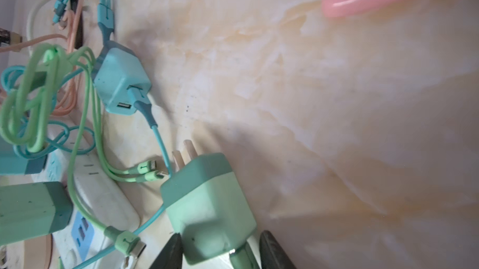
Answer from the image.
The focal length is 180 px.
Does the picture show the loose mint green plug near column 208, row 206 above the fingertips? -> Yes.
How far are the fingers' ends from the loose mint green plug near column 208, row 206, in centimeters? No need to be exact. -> Straight-line range from the fingertips to the loose mint green plug near column 208, row 206: 3 cm.
